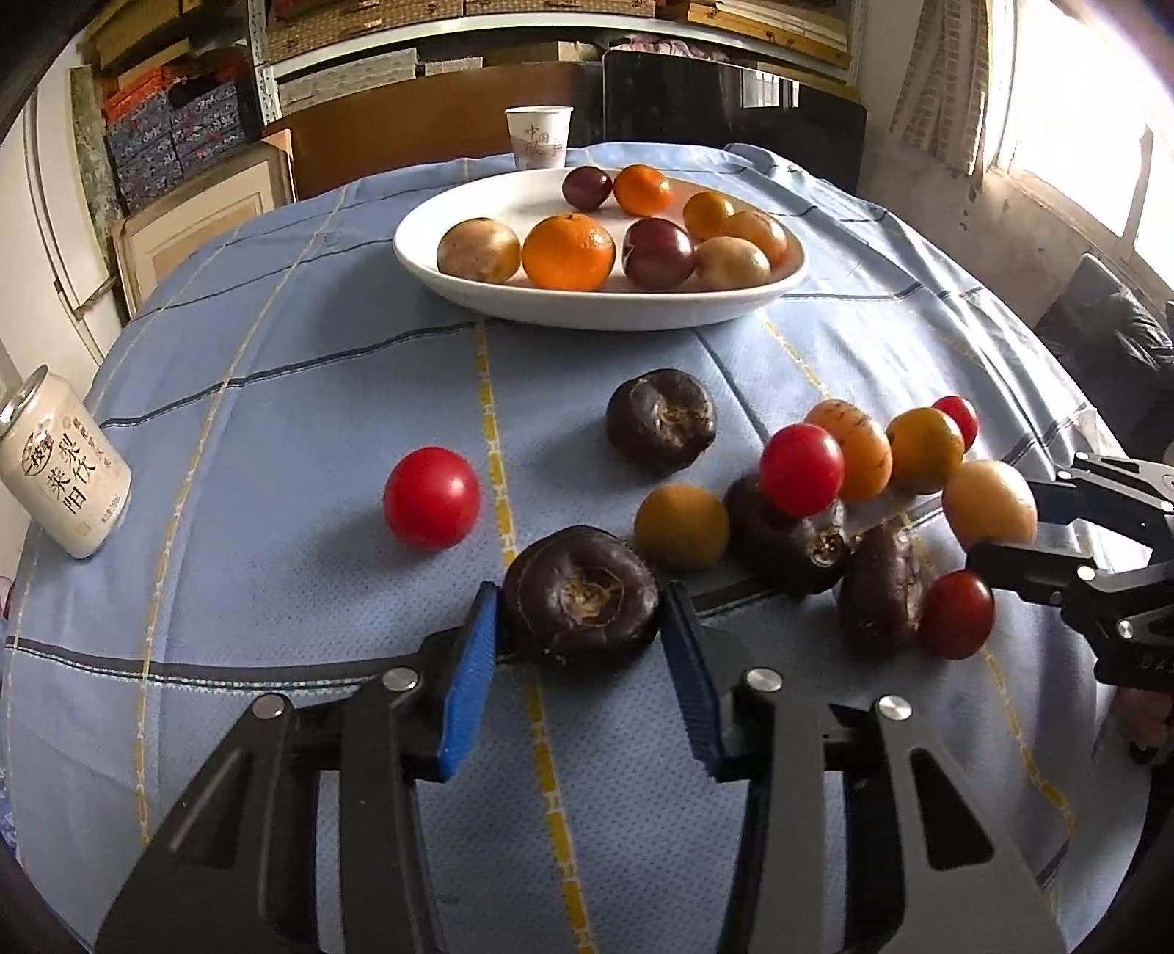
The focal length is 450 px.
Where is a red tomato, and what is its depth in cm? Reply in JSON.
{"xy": [430, 494], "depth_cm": 12.7}
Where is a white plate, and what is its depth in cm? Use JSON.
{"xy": [519, 200], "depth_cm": 31.1}
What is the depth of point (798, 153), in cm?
105.3
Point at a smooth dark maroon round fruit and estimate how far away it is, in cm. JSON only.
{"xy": [585, 187], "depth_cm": 29.7}
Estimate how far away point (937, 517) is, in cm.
15.3
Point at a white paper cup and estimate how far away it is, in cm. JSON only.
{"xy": [540, 130], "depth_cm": 36.2}
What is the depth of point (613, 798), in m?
0.098
